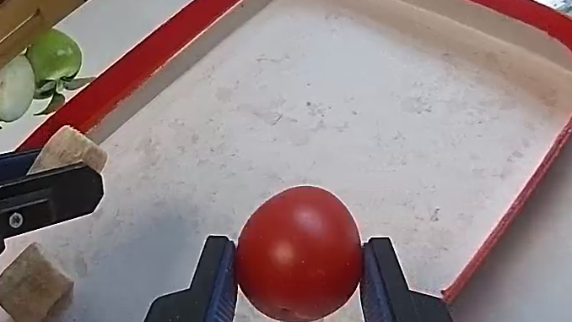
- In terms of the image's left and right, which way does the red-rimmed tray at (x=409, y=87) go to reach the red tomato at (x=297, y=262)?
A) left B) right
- A)
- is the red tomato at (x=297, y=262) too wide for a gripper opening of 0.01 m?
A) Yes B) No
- A)
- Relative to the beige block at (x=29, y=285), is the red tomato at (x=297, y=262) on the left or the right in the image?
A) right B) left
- A)
